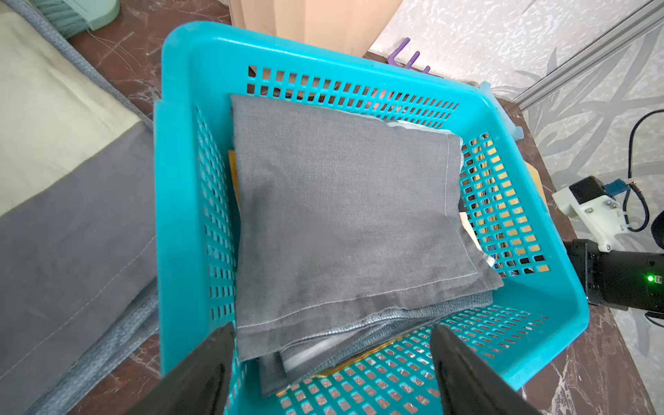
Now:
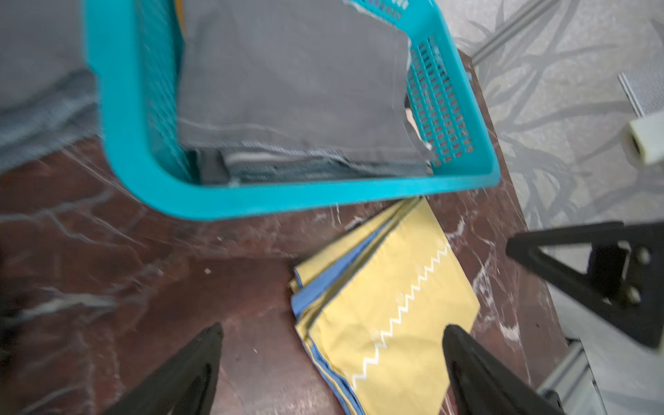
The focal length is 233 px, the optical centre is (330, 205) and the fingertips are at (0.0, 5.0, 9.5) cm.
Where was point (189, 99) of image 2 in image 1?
[247, 295]
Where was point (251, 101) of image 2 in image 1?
[306, 270]
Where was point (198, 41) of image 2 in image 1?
[253, 219]
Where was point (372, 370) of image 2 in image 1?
out of view
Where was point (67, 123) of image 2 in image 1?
[137, 330]
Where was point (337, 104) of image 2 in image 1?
[387, 232]
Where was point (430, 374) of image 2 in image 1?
out of view
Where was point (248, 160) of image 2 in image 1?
[307, 358]
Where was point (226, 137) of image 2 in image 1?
[285, 335]
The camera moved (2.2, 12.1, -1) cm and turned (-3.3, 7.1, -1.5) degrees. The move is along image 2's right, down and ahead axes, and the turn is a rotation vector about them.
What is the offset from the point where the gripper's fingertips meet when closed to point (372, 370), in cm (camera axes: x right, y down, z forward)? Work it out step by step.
Same point in image 1: out of view, so can't triangulate
Depth ~ 22.1 cm
Right of the camera ~ 4.0 cm
Down from the camera ~ 14.6 cm
Offset = (right, down, depth) - fingertips = (4.0, 14.6, 22.1) - (0.0, 5.0, 9.5) = (4.0, 9.6, 12.6) cm
Between the fingers? no
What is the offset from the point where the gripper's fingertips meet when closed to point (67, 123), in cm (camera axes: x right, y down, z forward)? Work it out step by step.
Same point in image 1: (137, 330)
Lens distortion: small
Without the rotation = (137, 330) rotated by (3.3, -7.1, 1.5) degrees = (86, 321)
Shift in y = 321 - 123 = 198 px
Pixels from centre = 321 - 205 = 116 px
Depth = (focal length * move down - pixels from centre * move ahead) / shift = (233 * 12.1 - 116 * (-1)) / 198 = (2819.3 - (-116)) / 198 = 2935.3 / 198 = 14.8 cm
Right of the camera ~ -16.8 cm
Down from the camera ~ -4.9 cm
Offset = (right, down, depth) - fingertips = (-16.8, -4.9, 14.8) - (0.0, 5.0, 9.5) = (-16.8, -9.9, 5.3) cm
Between the fingers? no
